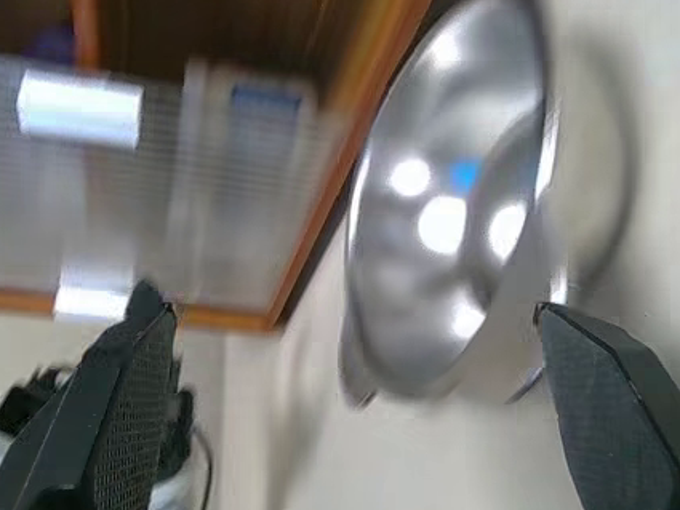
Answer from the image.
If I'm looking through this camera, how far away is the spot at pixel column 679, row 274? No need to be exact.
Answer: About 15 centimetres
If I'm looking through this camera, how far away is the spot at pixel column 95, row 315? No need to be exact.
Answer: About 49 centimetres
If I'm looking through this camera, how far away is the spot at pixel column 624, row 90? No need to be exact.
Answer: About 17 centimetres
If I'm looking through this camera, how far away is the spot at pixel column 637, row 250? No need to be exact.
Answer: About 16 centimetres
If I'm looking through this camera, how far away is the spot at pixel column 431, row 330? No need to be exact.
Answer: About 22 centimetres
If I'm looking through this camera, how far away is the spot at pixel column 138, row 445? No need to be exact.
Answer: About 8 centimetres
